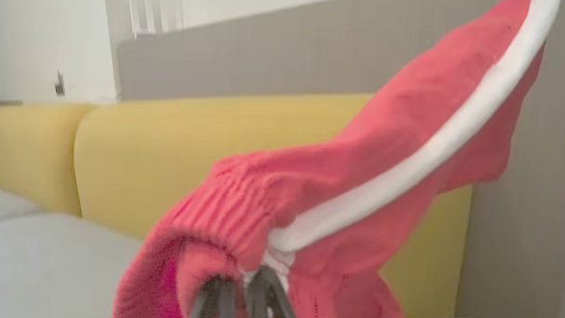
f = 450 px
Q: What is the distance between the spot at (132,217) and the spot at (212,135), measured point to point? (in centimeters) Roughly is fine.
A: 41cm or so.
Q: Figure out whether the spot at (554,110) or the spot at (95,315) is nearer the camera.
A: The spot at (95,315), by the look of it.
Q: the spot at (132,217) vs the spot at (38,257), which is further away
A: It would be the spot at (132,217).
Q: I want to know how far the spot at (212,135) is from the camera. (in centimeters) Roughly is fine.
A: Somewhere near 98cm.
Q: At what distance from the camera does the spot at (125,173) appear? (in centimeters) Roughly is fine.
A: I'd estimate 122cm.
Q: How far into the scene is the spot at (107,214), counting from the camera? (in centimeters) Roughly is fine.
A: Estimated at 132cm.
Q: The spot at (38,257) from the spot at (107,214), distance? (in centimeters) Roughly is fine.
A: It comes to 42cm.
